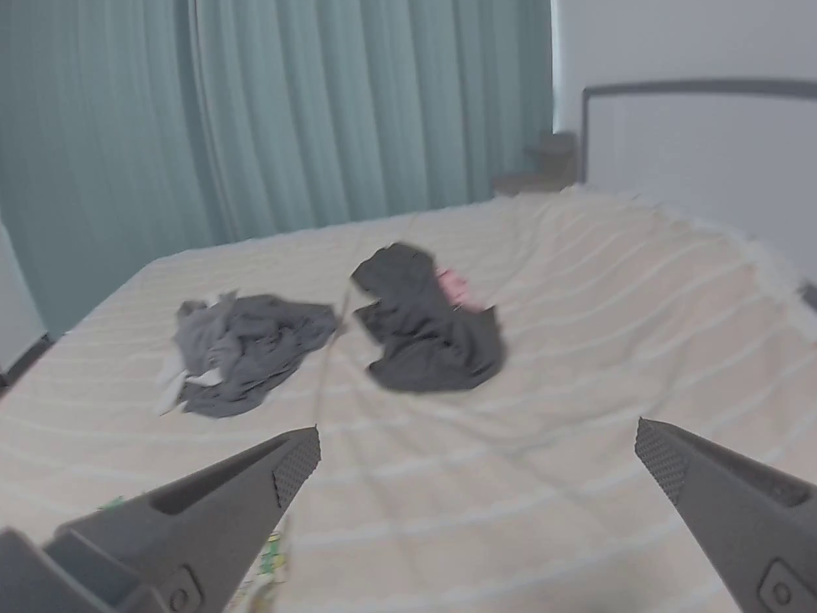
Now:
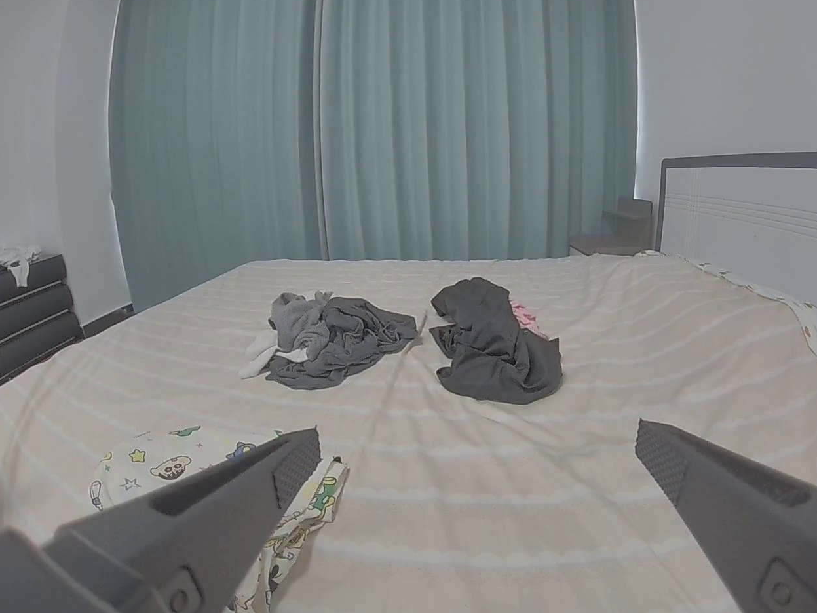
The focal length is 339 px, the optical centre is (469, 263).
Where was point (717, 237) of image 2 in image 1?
[645, 167]
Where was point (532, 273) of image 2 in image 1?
[457, 225]
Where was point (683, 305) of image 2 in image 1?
[621, 248]
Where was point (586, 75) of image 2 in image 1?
[495, 4]
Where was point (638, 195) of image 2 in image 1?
[559, 127]
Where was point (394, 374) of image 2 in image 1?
[320, 378]
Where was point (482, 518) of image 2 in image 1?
[446, 545]
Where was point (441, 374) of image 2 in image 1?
[373, 370]
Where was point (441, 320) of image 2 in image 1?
[365, 299]
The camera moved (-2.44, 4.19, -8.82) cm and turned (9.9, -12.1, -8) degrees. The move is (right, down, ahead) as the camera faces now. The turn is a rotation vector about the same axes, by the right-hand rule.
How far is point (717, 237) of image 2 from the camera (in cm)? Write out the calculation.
In image 1: (645, 167)
Lens distortion: too large to triangulate
Estimated depth ≈ 102.7 cm
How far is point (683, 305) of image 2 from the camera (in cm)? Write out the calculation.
In image 1: (621, 248)
Lens distortion: too large to triangulate
Estimated depth ≈ 69.0 cm
